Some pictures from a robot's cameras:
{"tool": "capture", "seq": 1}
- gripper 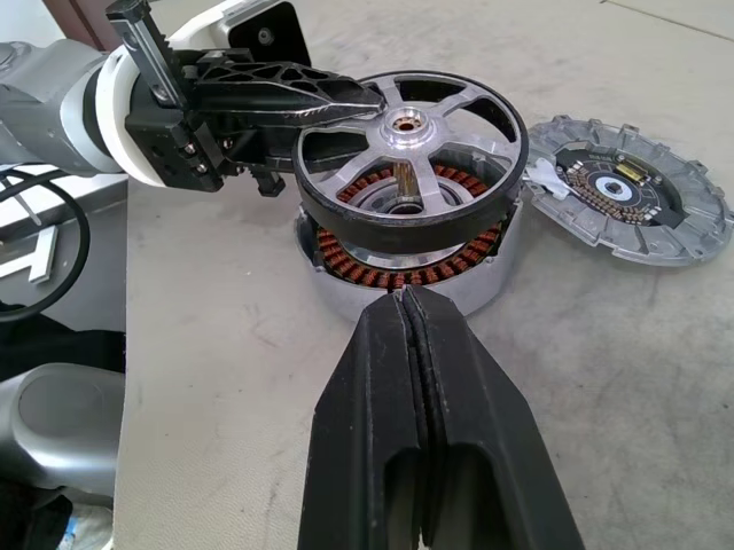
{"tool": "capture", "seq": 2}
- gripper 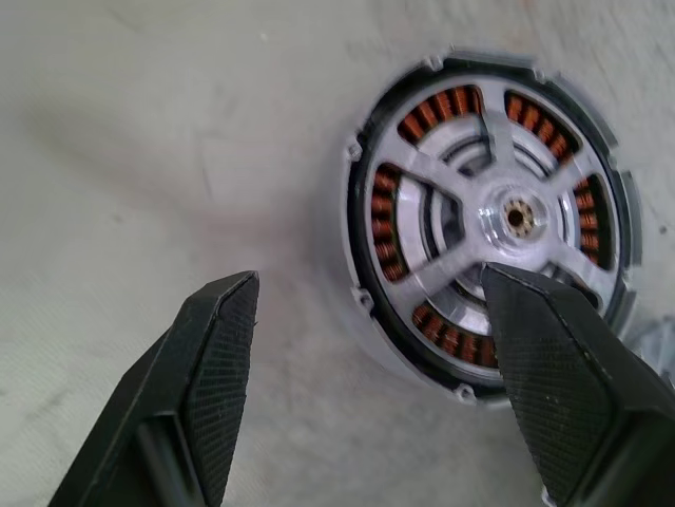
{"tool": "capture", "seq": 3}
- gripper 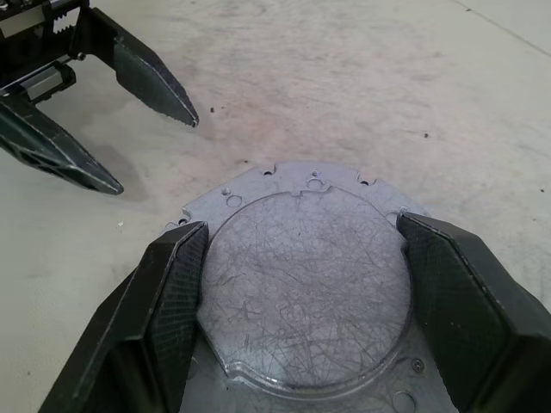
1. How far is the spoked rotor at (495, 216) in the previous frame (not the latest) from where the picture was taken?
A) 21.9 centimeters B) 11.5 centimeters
B
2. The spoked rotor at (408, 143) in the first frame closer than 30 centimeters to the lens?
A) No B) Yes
B
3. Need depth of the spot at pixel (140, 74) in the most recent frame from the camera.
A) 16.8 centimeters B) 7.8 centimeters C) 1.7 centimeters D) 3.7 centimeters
A
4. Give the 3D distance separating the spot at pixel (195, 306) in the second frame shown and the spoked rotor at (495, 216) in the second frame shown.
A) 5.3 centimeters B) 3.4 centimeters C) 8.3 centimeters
C
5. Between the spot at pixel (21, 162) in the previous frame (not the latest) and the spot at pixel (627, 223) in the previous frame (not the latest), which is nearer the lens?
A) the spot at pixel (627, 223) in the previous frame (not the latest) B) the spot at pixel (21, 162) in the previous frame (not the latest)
B
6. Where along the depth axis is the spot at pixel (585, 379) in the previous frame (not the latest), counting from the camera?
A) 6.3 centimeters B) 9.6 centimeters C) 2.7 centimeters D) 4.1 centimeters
A
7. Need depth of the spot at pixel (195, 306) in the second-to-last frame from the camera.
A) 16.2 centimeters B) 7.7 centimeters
B
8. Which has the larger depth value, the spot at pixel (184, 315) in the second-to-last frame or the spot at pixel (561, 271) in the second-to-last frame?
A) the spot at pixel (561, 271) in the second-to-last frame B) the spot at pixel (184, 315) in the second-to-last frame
A
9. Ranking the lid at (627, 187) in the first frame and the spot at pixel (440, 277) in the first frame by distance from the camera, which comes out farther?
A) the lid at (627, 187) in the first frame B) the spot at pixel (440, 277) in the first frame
A
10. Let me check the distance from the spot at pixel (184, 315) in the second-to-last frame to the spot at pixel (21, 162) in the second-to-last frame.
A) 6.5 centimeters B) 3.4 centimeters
A
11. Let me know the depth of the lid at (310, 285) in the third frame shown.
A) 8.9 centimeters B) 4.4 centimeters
A
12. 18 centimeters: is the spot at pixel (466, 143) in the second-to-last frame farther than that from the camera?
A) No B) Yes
A
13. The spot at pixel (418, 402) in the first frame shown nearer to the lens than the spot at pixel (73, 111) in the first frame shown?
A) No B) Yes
B
